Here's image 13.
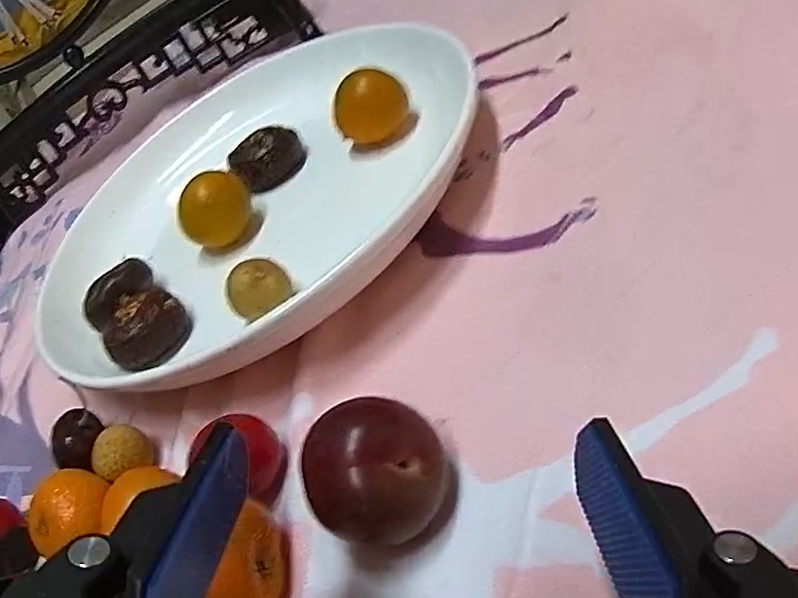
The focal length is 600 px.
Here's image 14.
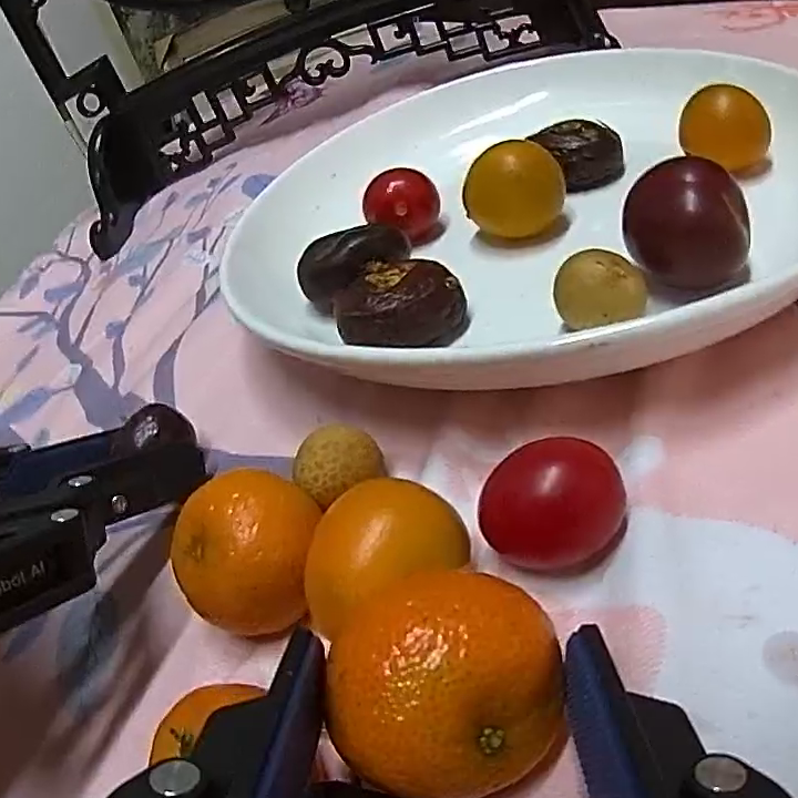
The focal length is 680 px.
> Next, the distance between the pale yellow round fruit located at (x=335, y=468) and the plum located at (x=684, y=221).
0.117 metres.
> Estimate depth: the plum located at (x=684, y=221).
0.172 metres.
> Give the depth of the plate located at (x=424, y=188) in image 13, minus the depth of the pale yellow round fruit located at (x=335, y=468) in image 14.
0.028 metres.
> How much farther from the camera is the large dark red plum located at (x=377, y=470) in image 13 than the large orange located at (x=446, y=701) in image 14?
0.036 metres.
